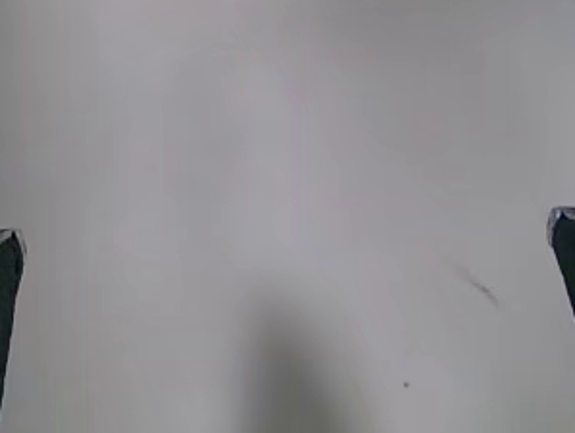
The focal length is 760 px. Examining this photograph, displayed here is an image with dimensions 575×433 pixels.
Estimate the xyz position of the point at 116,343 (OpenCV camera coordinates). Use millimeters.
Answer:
(-36, 27, 158)

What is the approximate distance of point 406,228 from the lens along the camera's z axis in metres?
0.183

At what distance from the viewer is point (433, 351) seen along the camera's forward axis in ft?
0.533

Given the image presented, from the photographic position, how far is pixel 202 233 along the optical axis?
0.178 metres

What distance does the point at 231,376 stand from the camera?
0.156 meters

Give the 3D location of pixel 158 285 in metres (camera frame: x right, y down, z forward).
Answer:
(-0.029, 0.015, 0.168)

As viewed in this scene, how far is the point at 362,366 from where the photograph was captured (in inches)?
6.30

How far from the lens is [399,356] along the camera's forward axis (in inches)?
6.36

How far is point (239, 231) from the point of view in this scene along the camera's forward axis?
180mm

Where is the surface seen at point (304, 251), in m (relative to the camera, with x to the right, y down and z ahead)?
(0.004, 0.008, 0.177)

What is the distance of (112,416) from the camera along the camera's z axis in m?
0.148

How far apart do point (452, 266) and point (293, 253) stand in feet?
0.118

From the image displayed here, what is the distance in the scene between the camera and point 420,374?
0.159 metres
